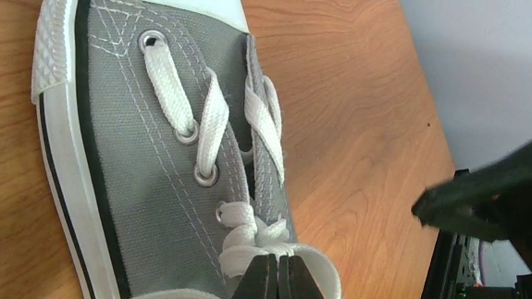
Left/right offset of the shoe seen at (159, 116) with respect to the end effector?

0.042 metres left

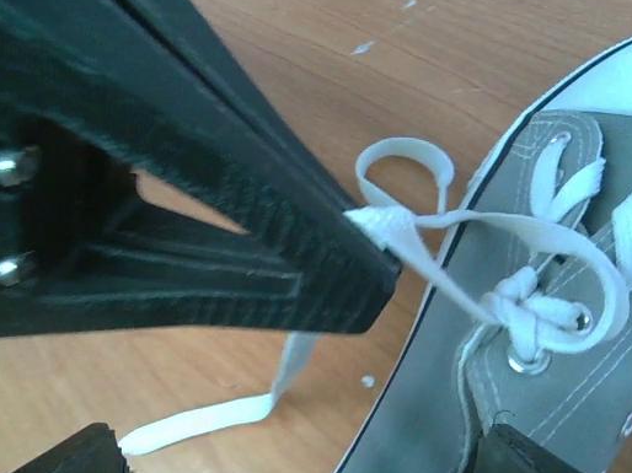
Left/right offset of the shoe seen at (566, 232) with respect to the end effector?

0.069 metres right

